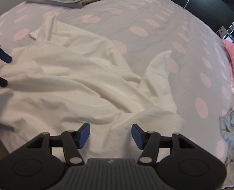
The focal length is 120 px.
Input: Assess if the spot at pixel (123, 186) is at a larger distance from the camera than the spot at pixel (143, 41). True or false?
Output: False.
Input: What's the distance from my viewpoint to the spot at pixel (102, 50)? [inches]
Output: Approximately 11.8 in.
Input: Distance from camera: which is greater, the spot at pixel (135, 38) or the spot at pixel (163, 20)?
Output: The spot at pixel (163, 20).
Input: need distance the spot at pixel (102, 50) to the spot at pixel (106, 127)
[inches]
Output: Approximately 8.0 in.
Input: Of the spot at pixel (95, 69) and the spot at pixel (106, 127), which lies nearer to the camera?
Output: The spot at pixel (106, 127).
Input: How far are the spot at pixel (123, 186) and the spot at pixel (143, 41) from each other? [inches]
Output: Approximately 16.0 in.
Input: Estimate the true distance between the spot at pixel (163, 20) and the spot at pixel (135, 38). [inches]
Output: Approximately 12.8 in.
